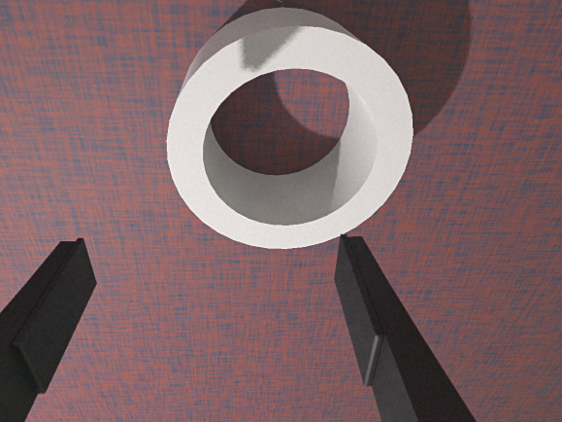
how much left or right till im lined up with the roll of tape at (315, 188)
0.046 m right
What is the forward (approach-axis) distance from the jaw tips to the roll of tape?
~0.094 m
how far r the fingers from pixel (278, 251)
~0.156 m
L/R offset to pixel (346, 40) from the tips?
0.046 m right
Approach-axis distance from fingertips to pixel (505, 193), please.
~0.120 m
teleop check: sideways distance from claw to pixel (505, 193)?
0.173 m right
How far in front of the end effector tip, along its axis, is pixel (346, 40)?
~0.065 m
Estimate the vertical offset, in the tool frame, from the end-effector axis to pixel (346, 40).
0.047 m up
